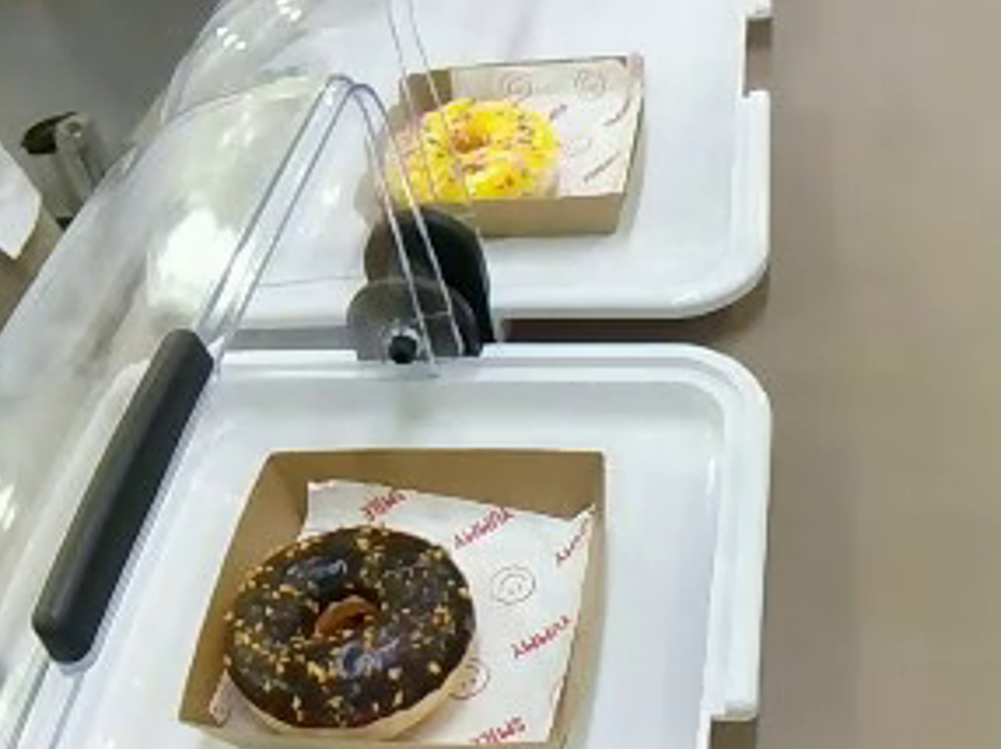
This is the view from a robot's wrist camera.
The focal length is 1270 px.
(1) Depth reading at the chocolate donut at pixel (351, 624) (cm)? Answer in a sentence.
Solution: The distance between the lens and the chocolate donut at pixel (351, 624) is 45.2 centimetres.
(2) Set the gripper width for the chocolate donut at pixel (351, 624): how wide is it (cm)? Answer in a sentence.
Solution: The real width of the chocolate donut at pixel (351, 624) is roughly 8.9 centimetres.
